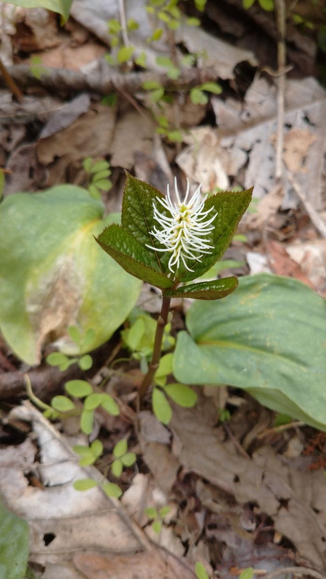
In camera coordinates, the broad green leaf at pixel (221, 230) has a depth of 17.8 cm.
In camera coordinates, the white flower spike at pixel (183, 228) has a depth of 17.2 cm.
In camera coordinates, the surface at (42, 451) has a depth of 26.5 cm.
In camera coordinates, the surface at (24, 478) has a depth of 25.4 cm.
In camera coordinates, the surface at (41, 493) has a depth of 25.2 cm.
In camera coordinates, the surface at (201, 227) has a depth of 17.9 cm.
